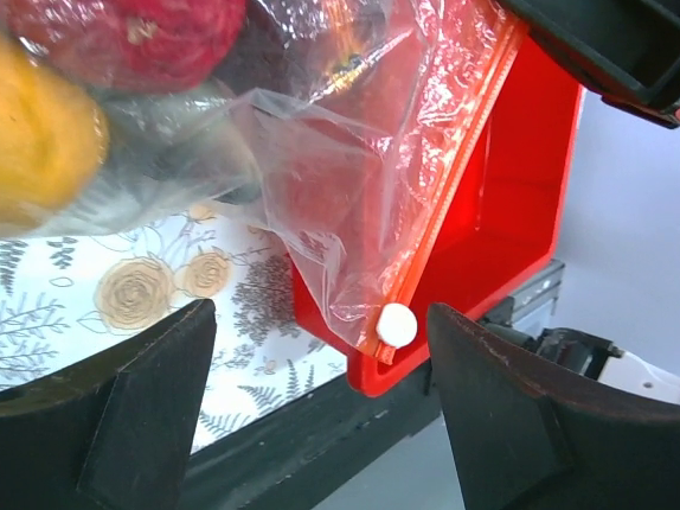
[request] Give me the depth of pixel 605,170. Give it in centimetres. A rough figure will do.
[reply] ~68 centimetres
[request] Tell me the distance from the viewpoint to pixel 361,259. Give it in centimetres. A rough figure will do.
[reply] ~17 centimetres
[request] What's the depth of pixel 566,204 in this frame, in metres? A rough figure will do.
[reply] ~0.73 metres
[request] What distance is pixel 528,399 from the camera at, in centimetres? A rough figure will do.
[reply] ~8 centimetres
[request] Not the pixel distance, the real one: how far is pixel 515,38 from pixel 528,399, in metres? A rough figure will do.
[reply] ~0.15 metres
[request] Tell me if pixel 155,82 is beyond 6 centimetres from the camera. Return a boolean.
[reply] true
